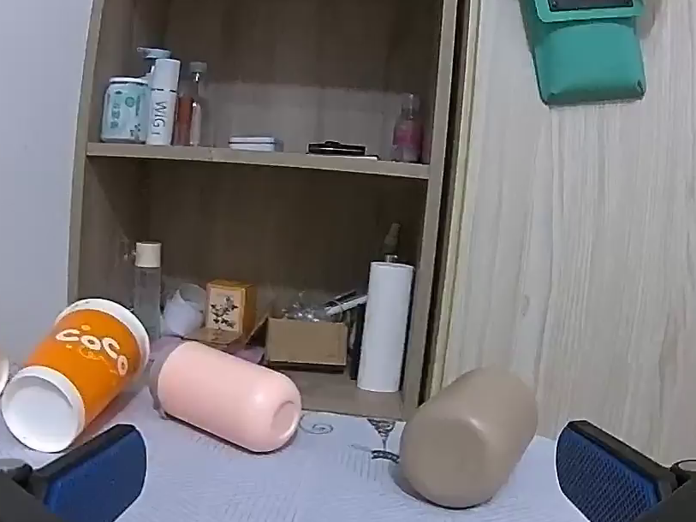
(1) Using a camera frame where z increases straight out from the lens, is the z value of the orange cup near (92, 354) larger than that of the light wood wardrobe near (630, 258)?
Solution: no
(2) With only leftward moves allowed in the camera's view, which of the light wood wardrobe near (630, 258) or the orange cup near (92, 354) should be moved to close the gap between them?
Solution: the light wood wardrobe
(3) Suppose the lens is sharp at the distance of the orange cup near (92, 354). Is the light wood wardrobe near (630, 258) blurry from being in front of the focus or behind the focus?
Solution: behind the focus
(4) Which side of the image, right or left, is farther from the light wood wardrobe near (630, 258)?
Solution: left
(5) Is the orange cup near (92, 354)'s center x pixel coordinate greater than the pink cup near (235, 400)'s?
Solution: no
